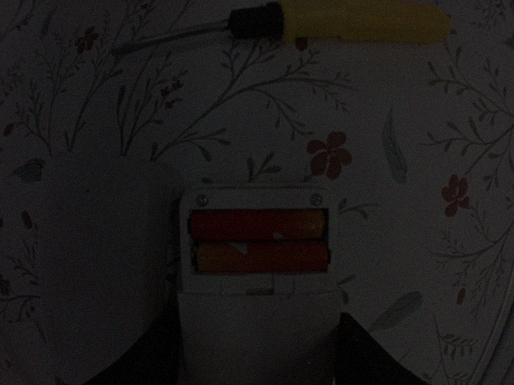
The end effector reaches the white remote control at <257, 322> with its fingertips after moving 0.001 m to the right, 0.013 m up and 0.007 m back.
